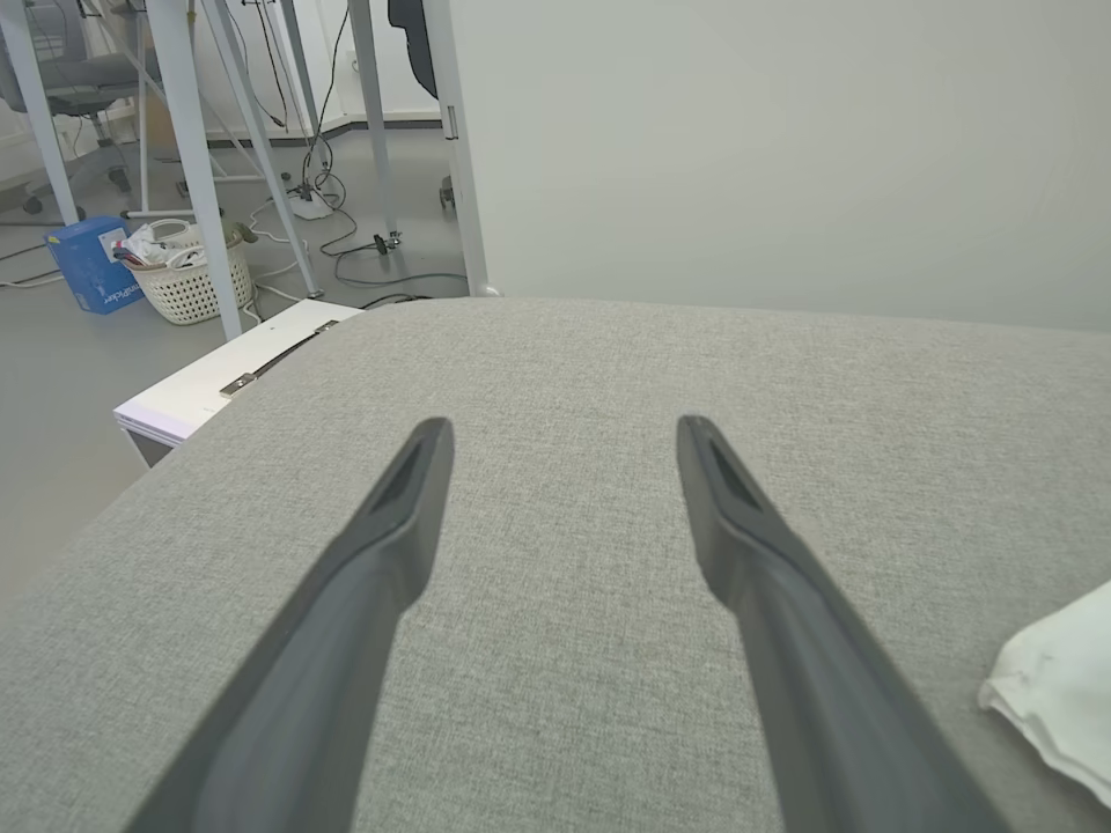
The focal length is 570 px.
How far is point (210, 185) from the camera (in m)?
0.91
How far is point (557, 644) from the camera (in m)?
0.19
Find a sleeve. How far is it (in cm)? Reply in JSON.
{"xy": [1075, 684], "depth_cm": 16.2}
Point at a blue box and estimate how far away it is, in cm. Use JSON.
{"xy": [89, 260], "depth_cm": 128.0}
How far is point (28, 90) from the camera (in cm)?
117.6
